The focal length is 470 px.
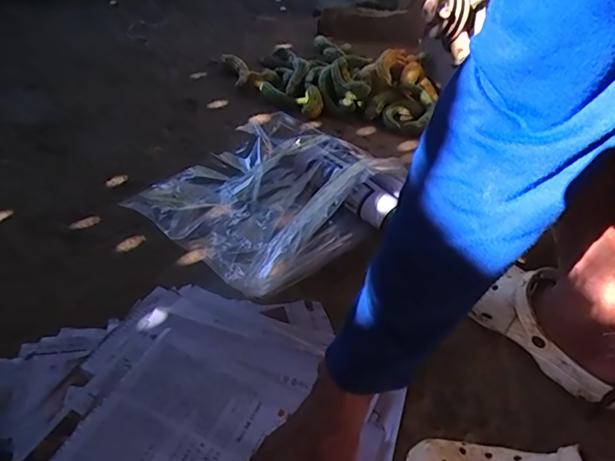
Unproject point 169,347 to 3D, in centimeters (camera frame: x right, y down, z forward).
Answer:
(-15.5, 13.1, 52.9)

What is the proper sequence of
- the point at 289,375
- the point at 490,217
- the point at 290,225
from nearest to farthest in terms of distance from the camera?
the point at 490,217 < the point at 289,375 < the point at 290,225

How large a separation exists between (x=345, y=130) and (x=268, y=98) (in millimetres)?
182

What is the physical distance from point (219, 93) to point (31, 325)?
60.8cm

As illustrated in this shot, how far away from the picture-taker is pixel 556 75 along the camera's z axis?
0.262 meters

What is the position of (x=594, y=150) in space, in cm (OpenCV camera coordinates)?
(18.0, -5.0, 29.1)

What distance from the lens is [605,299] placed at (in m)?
0.473

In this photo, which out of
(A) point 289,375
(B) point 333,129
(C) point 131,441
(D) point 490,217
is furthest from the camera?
(B) point 333,129

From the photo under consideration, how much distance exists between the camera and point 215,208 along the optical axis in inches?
27.68

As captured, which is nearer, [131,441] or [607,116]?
[607,116]

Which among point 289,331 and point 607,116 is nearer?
point 607,116

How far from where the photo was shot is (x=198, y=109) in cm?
92.7

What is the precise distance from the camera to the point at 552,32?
24.6 centimetres

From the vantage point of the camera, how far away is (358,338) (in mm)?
353

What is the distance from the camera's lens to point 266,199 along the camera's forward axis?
0.720 meters

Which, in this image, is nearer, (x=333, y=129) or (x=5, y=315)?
(x=5, y=315)

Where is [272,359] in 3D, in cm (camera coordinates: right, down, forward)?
(-3.9, 14.4, 52.4)

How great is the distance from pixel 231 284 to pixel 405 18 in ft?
3.547

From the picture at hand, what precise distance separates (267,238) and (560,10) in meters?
0.449

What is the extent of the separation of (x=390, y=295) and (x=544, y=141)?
0.485 feet

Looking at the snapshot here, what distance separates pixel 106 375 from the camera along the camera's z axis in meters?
0.498

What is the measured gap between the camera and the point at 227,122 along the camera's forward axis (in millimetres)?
909

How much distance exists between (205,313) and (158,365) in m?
0.083
